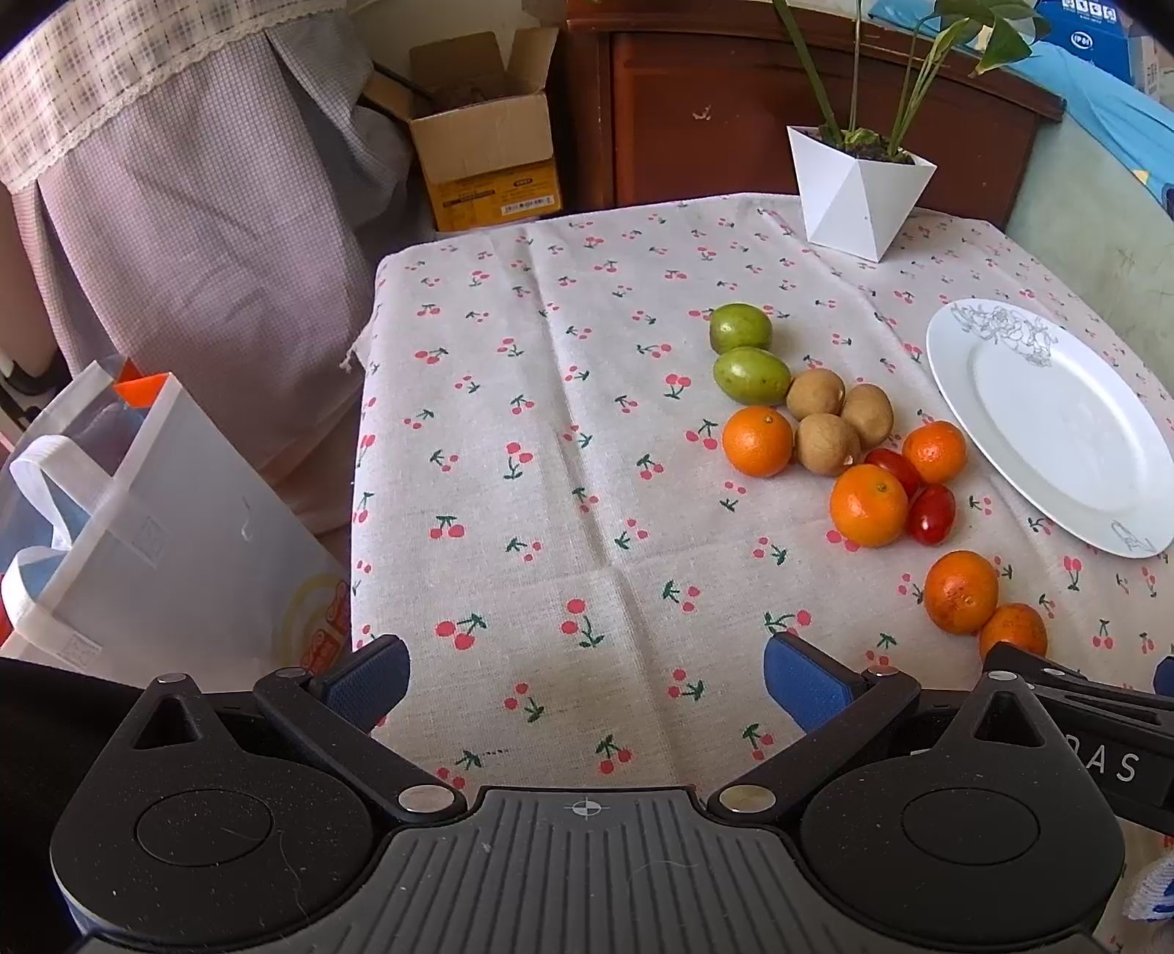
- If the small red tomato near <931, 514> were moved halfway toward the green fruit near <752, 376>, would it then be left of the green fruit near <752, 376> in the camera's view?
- no
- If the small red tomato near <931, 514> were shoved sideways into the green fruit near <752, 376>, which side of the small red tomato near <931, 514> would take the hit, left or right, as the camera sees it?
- left
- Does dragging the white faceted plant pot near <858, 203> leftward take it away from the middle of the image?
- no
